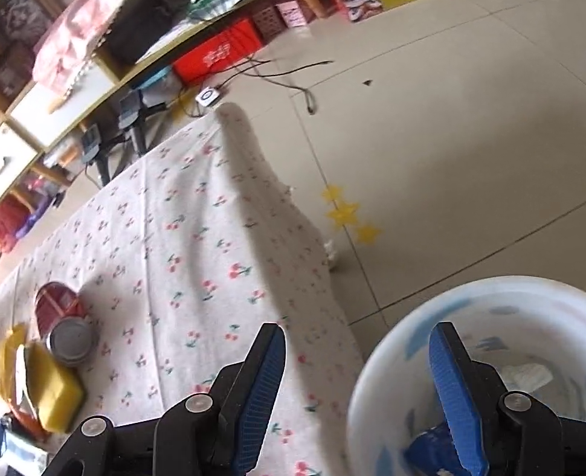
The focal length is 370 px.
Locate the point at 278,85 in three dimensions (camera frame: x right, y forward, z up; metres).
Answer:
(-0.052, 0.969, 0.418)

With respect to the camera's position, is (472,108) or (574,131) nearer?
(574,131)

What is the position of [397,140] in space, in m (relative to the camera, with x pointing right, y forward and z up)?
(0.206, 0.706, 0.196)

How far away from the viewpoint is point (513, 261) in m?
0.500

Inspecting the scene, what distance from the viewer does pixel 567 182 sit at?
51.3 centimetres

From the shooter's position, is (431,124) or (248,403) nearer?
(248,403)

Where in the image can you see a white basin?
(501, 333)

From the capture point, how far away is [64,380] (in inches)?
11.89

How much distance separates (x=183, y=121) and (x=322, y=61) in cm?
45.6

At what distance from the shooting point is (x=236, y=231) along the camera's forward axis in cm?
33.3

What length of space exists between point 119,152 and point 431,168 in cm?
103.5

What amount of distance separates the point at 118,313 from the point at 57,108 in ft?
3.364

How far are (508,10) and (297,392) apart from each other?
3.653ft

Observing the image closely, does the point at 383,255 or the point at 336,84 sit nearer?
the point at 383,255

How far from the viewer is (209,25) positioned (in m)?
1.019

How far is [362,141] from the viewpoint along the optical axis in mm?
741

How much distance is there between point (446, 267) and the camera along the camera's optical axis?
544 millimetres

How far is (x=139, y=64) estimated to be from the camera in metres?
1.009
